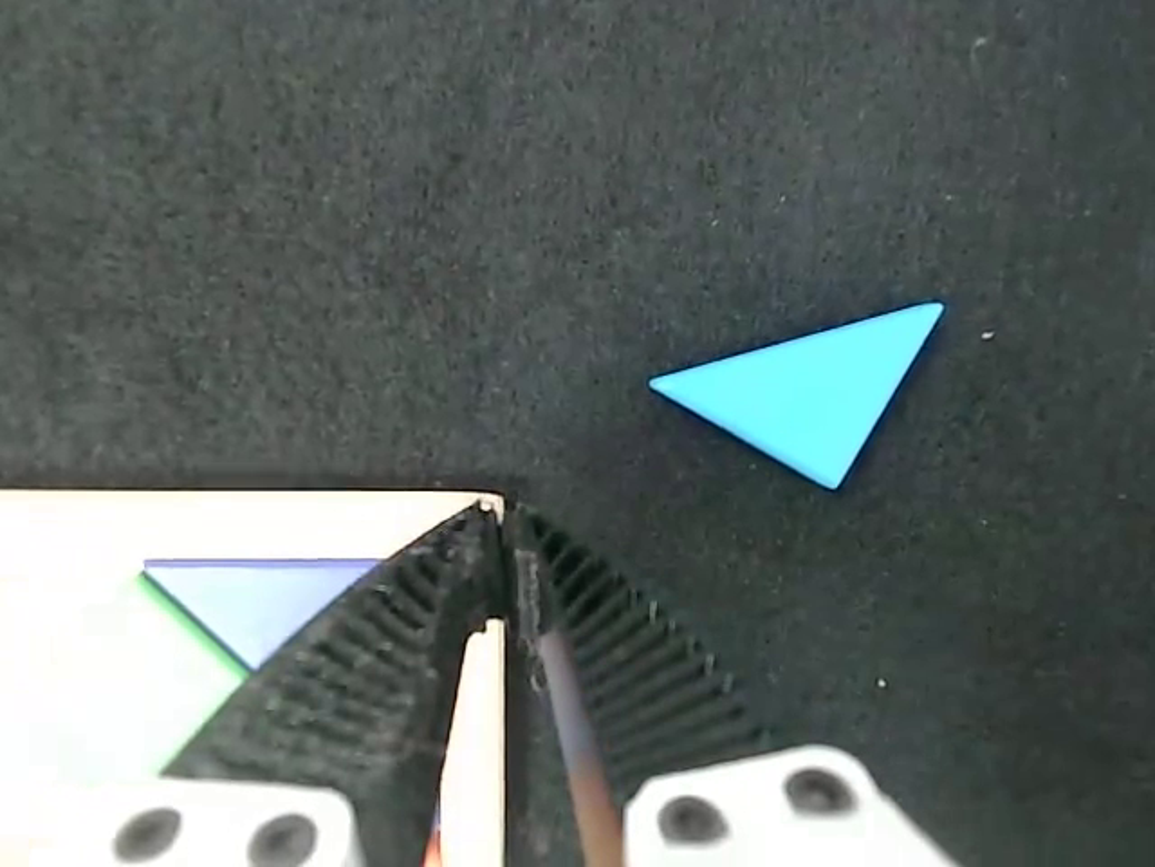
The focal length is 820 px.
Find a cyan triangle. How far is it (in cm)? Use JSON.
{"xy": [813, 387], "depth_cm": 13.5}
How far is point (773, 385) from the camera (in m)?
0.136
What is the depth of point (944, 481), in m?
0.141
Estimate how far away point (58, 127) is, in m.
0.137
